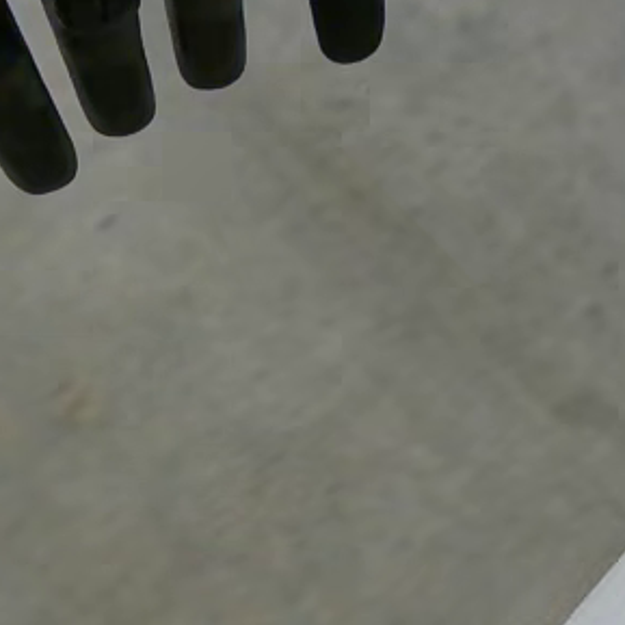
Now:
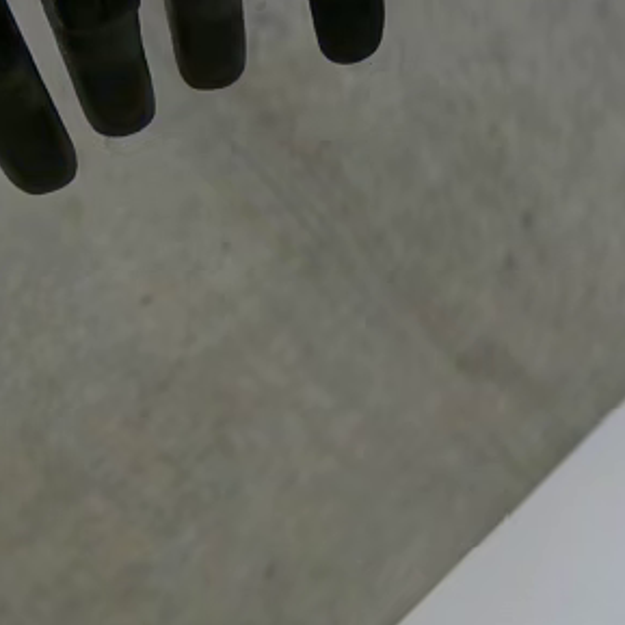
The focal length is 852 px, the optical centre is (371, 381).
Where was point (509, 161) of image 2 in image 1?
[585, 216]
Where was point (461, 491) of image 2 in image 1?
[571, 538]
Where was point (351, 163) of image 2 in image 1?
[437, 231]
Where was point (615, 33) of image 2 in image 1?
out of view
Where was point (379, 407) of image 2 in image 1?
[484, 462]
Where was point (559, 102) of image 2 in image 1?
out of view
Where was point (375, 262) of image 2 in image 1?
[468, 323]
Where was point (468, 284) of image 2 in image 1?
[558, 336]
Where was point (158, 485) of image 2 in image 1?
[281, 554]
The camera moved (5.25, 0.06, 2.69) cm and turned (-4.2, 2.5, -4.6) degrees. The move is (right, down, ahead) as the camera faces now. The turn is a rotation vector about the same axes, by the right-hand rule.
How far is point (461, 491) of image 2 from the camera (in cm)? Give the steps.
Same point in image 1: (571, 538)
Lens distortion: small
Without the rotation = (571, 538) rotated by (4.2, -2.5, 4.6) degrees = (520, 487)
Disparity in x = 520 - 461 = 59 px
Pixels from centre = 520 - 371 = 149 px
Depth = (focal length * move right - pixels from centre * move ahead) / disparity = (852 * 5.25 - 149 * 2.69) / 59 = (4473 - 400.81) / 59 = 4072.19 / 59 = 69.0 cm
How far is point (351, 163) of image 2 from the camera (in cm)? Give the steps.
Same point in image 1: (437, 231)
Lens distortion: small
Without the rotation = (437, 231) rotated by (4.2, -2.5, 4.6) degrees = (415, 171)
Disparity in x = 415 - 351 = 64 px
Pixels from centre = 415 - 371 = 44 px
Depth = (focal length * move right - pixels from centre * move ahead) / disparity = (852 * 5.25 - 44 * 2.69) / 64 = (4473 - 118.36) / 64 = 4354.64 / 64 = 68.0 cm
